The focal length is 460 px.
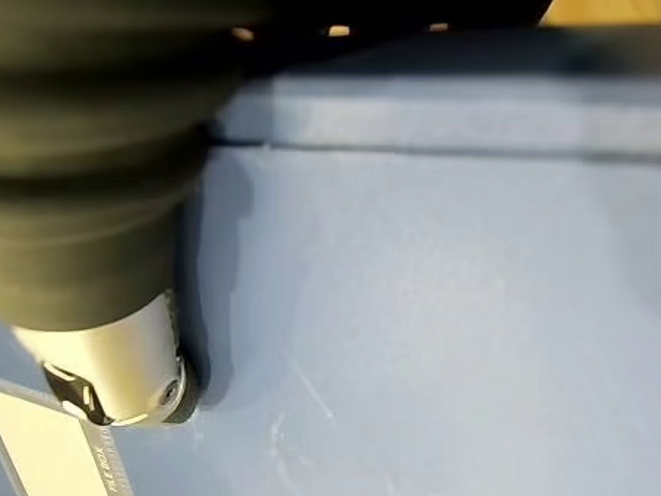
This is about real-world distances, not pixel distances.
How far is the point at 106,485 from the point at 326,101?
0.129 m

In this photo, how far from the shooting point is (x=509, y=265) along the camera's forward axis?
0.225 ft

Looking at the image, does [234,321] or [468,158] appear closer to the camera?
[468,158]

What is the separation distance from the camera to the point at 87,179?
0.060 meters

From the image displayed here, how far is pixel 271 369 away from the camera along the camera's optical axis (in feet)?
0.295

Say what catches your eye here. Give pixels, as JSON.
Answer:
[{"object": "blue folder", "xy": [490, 365]}]

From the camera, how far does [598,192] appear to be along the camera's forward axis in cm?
6.2

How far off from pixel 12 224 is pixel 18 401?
0.096 m

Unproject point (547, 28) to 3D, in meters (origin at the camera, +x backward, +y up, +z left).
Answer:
(-0.070, 0.031, -0.030)

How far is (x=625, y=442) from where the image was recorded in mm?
74

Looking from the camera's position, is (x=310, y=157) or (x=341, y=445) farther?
(x=341, y=445)

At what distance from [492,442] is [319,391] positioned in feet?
0.101

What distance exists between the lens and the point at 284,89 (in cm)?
6.8

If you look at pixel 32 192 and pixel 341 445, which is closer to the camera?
pixel 32 192

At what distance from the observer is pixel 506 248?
0.068 meters

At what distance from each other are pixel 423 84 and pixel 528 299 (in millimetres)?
34

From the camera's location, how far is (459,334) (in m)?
0.075

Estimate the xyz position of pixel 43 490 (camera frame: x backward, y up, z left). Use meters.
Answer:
(-0.142, -0.081, 0.096)
